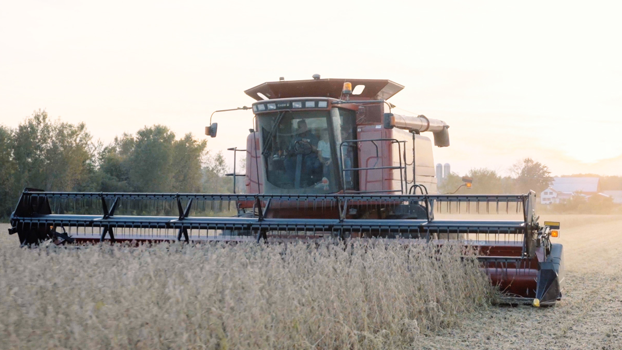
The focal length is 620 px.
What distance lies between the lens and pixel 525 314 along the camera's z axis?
22.9ft

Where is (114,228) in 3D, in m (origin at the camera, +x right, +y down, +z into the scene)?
(-2.62, 0.71, 8.54)

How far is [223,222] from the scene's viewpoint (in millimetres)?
7759

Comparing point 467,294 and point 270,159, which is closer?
point 467,294

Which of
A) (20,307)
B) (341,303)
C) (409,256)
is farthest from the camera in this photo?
(409,256)

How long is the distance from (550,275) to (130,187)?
142ft

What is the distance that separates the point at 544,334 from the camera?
588cm

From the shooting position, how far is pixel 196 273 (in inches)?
161

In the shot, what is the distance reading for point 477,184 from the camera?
149 ft

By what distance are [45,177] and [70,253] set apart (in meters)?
36.9

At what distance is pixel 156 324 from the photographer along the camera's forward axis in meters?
3.29

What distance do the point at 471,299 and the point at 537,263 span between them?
3.09ft

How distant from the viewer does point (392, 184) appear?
9249 millimetres

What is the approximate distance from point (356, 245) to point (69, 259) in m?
3.06

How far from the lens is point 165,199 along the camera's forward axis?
8.29 meters

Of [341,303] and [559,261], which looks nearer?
[341,303]

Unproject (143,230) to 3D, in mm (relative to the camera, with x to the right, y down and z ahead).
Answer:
(-2226, 743, 8495)

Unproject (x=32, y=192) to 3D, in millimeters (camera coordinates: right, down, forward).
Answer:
(-3770, 241, 8735)

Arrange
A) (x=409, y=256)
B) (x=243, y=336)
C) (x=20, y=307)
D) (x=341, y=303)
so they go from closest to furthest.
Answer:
(x=20, y=307)
(x=243, y=336)
(x=341, y=303)
(x=409, y=256)

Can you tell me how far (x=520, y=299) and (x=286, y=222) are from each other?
2.97 m

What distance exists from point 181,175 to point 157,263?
4637 cm

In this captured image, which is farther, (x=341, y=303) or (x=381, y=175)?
(x=381, y=175)

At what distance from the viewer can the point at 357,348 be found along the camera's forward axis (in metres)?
4.63
